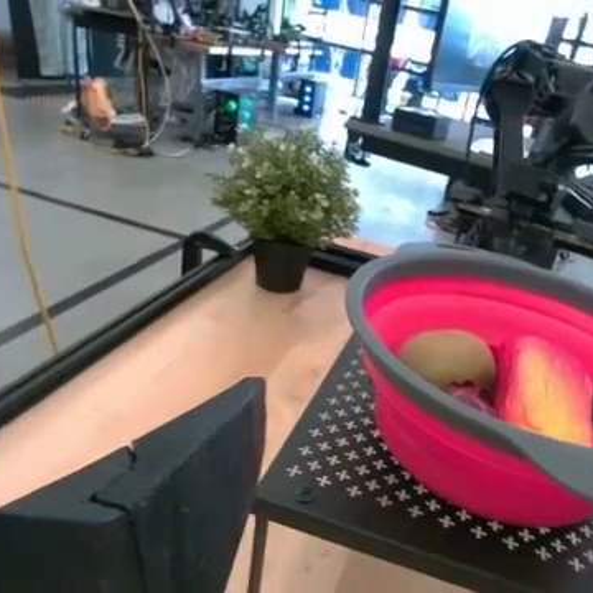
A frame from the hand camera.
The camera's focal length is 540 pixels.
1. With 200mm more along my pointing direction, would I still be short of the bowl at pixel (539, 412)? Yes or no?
no
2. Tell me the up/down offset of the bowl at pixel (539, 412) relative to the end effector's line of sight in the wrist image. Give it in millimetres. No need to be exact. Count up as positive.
-91
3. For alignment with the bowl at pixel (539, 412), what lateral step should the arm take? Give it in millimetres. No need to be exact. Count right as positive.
72
